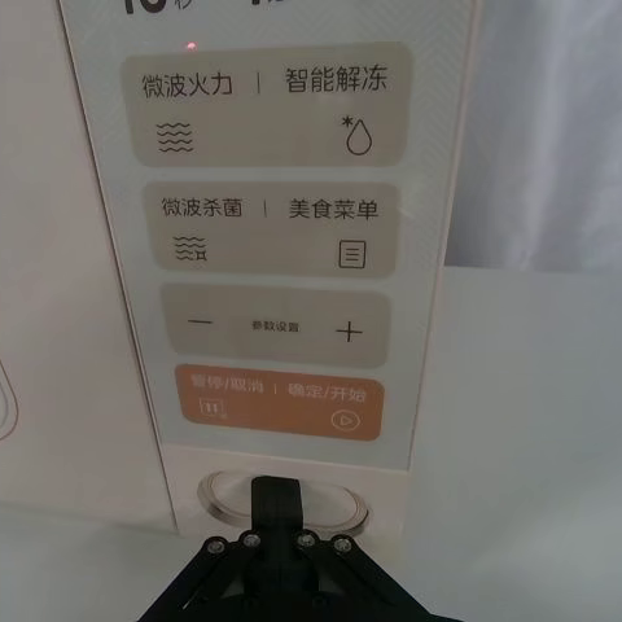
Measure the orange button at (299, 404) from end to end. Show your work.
Physical span ~ 5.8 cm
Edges: (179, 394), (381, 411)
Span in the image = sqrt((381 - 179)**2 + (411 - 394)**2) = 203 px
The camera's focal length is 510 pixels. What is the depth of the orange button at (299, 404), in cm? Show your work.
Distance from the camera = focal length * physical span / span in the image = 510 * 5.8 / 203 = 14.6 cm
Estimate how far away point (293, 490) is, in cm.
15.6
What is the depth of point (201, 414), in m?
0.155
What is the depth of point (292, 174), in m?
0.109
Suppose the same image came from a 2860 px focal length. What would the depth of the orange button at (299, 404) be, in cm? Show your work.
Distance from the camera = focal length * physical span / span in the image = 2860 * 5.8 / 203 = 81.7 cm
